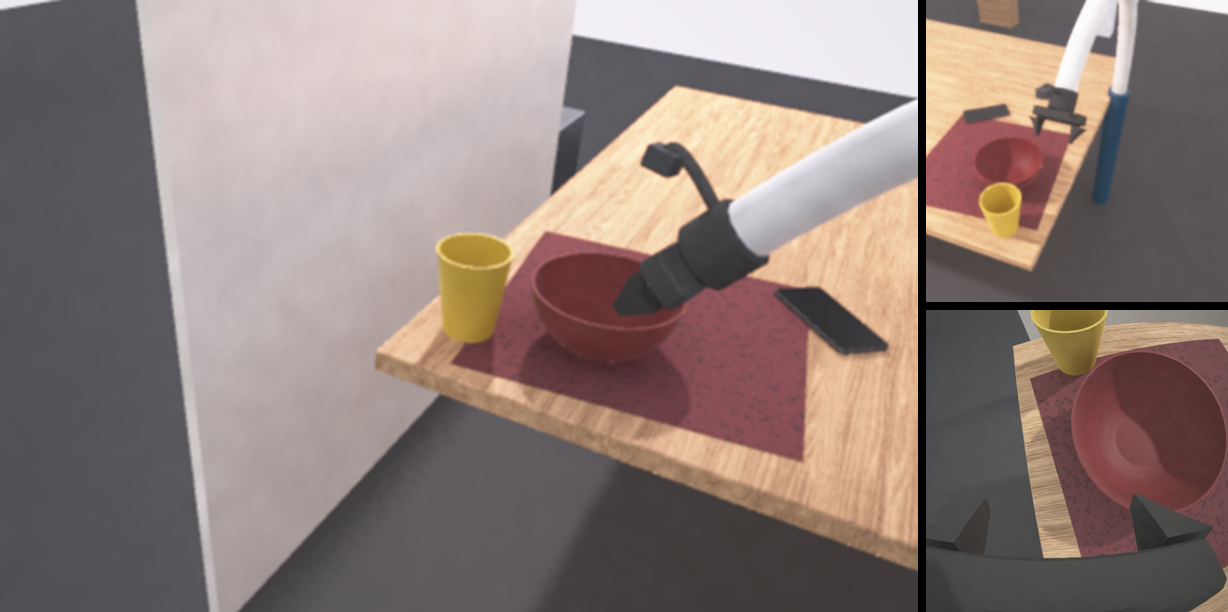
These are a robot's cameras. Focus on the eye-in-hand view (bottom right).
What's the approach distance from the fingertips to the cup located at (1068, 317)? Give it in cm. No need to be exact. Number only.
21
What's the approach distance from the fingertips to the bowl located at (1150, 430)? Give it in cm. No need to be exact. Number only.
14
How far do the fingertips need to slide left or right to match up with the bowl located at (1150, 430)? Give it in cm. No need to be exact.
right: 13
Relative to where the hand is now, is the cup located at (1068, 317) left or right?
right
